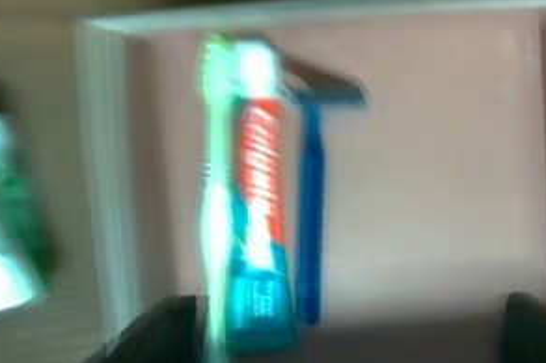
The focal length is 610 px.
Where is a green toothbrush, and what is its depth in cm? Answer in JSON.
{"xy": [220, 54], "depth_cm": 27.1}
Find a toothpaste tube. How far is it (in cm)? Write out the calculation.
Pixel: (258, 295)
Edge pixels: (244, 41), (262, 350)
Span in pixels = sqrt((262 - 244)^2 + (350 - 41)^2) = 310 px
Physical span: about 15.1 cm
Distance from the camera = focal length * physical span / span in pixels = 610 * 15.1 / 310 = 29.7 cm
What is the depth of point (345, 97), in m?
0.295
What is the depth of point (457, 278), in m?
0.305
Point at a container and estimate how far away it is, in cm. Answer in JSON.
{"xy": [498, 155], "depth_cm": 30.3}
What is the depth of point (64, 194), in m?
0.286
